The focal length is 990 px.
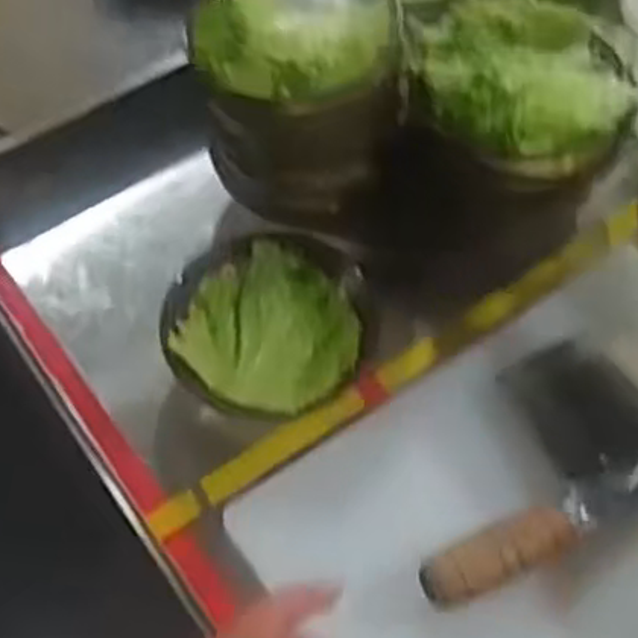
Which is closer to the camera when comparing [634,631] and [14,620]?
[634,631]

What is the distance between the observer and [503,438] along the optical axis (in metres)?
0.634

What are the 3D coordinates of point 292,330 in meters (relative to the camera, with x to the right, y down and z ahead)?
(-0.018, 0.007, 0.666)

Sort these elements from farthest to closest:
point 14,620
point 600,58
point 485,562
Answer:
point 14,620 > point 600,58 > point 485,562

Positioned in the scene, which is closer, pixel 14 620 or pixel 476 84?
pixel 476 84

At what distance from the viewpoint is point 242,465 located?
64.4cm

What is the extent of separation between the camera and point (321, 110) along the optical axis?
2.087ft

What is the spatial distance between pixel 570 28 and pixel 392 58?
138mm

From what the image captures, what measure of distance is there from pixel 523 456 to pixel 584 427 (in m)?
0.049

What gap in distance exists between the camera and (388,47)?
624mm

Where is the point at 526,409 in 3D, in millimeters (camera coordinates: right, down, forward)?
(136, 59, 645)

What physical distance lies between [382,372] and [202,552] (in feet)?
0.560

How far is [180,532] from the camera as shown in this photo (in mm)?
618

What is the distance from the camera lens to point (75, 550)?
1.601m

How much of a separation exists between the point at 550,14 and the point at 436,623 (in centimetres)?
40.5

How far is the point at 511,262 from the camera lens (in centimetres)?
82.3

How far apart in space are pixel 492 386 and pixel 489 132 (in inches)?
6.50

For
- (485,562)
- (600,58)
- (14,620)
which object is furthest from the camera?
(14,620)

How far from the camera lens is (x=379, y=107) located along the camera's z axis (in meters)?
0.642

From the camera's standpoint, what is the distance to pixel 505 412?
64.3cm

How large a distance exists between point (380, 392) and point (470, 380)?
0.200 ft

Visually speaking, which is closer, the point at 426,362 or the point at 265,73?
the point at 265,73

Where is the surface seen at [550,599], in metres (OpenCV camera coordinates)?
(0.133, 0.161, 0.573)
